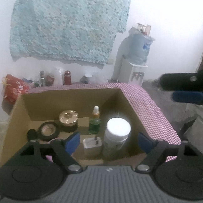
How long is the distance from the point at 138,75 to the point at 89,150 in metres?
1.316

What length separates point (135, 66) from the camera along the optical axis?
1311mm

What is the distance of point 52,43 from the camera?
1.079m

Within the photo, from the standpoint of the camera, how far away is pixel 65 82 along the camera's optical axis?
1.332 m

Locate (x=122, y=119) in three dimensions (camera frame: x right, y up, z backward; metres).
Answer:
(0.046, -0.040, -0.254)

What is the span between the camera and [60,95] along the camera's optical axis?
0.322 m

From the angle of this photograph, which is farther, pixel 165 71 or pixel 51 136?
pixel 165 71

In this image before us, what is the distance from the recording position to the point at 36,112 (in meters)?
0.331

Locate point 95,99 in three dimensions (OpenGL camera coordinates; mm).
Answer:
(-19, 5, -359)

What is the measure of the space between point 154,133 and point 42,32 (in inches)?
52.17

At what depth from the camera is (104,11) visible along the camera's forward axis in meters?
1.005

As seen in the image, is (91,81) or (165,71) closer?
(91,81)

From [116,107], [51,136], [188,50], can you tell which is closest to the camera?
[51,136]

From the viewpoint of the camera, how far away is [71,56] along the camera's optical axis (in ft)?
4.089

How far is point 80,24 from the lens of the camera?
1.040 m

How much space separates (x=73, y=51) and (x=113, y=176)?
135.7 centimetres

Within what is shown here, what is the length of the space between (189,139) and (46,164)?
87.8cm

